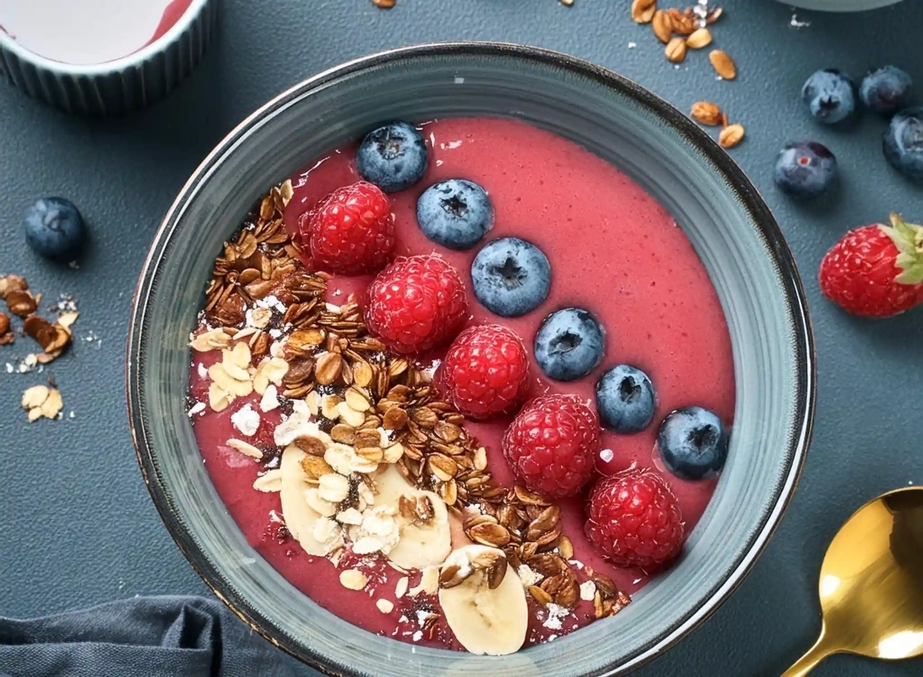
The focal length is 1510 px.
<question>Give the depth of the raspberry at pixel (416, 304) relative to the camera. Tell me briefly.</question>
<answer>Relative to the camera, the raspberry at pixel (416, 304) sits at a depth of 34.5cm.</answer>
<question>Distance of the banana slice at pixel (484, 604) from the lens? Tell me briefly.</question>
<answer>Along the camera's viewing axis, the banana slice at pixel (484, 604) is 36.3cm out.</answer>
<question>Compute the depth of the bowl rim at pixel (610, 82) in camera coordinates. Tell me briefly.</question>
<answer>From the lens, the bowl rim at pixel (610, 82) is about 35.2cm away.</answer>
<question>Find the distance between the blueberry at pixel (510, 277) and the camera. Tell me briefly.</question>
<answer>The depth of the blueberry at pixel (510, 277) is 36.0cm.</answer>
